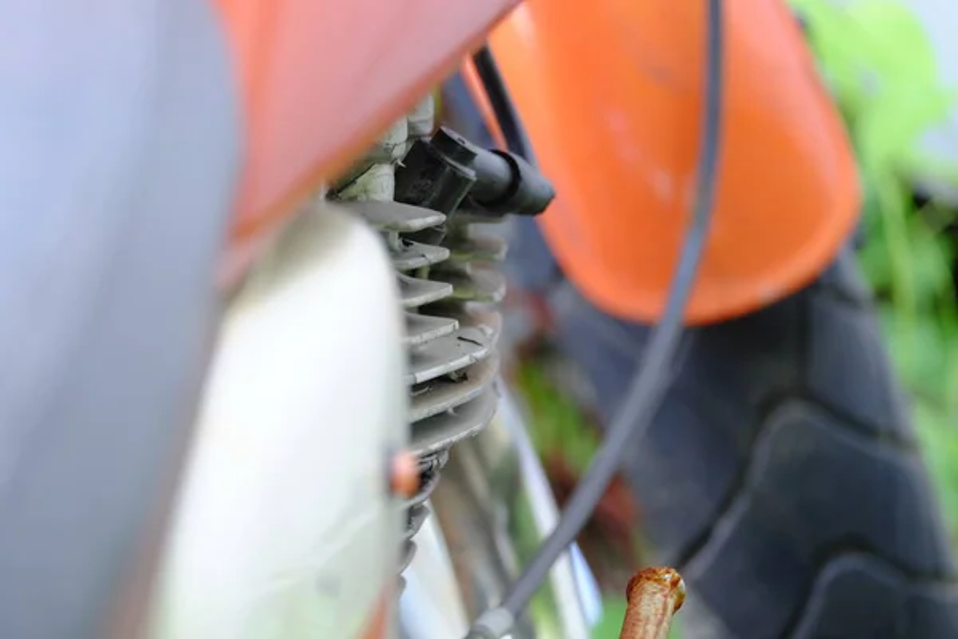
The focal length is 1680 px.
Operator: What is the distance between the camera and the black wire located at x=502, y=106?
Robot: 0.552 m
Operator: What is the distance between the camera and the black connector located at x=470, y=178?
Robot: 0.436 m
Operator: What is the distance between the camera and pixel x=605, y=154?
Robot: 0.720 m
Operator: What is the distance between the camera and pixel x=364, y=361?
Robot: 0.326 m
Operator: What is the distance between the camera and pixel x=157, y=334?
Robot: 0.303 m
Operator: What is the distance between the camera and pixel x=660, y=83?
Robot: 0.706 m
